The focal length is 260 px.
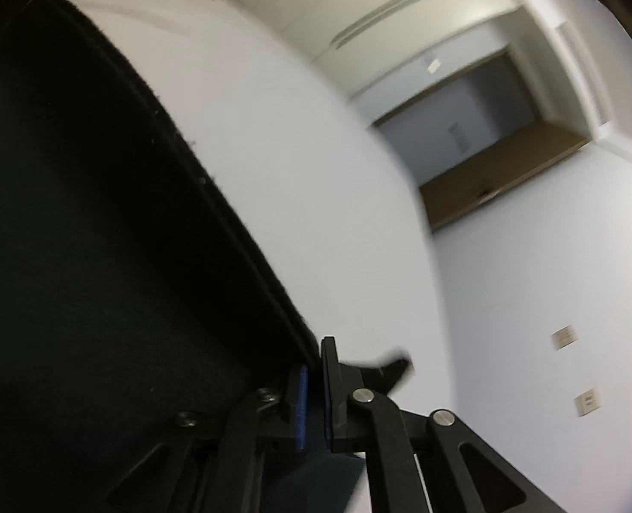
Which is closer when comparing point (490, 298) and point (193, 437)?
point (193, 437)

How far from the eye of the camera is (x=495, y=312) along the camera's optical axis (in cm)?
124.0

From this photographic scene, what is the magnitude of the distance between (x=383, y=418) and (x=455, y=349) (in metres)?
1.49

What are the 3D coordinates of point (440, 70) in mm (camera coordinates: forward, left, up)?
(1857, -1173, 1792)

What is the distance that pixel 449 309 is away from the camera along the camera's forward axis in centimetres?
151.6

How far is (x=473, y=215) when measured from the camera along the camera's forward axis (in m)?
2.02

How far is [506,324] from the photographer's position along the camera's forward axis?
1.13 metres

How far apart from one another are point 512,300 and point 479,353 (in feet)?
1.25

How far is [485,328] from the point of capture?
1.22 metres

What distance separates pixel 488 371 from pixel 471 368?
10.5 centimetres

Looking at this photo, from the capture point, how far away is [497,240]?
1.62m

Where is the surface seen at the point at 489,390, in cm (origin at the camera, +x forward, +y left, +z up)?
(93.7, -82.6, -61.9)

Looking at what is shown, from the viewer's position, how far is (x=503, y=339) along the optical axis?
1.08m

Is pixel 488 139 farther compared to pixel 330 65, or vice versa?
pixel 488 139

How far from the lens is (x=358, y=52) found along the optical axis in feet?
6.10

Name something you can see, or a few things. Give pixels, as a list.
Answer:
- cloth [78,235]
- bed [293,171]

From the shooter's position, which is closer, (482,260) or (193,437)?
(193,437)

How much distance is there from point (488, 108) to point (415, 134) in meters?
1.10
